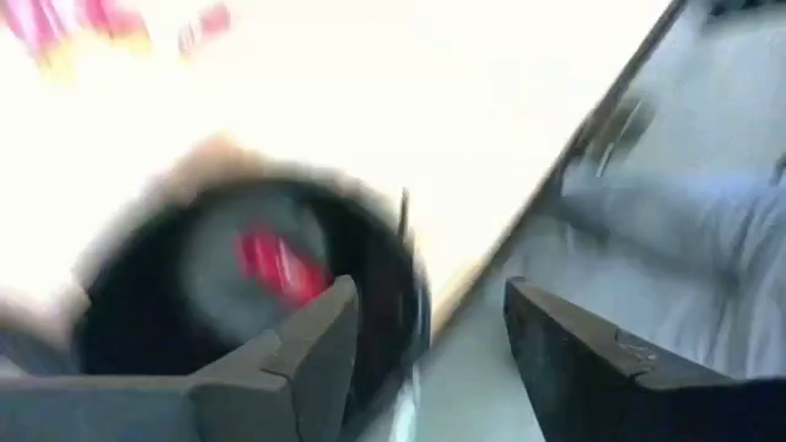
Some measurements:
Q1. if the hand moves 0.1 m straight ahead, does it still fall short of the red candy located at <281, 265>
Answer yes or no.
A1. yes

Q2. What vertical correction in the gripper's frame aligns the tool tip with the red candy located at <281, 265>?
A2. 0.060 m down

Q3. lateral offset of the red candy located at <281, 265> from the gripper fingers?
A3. 0.087 m left

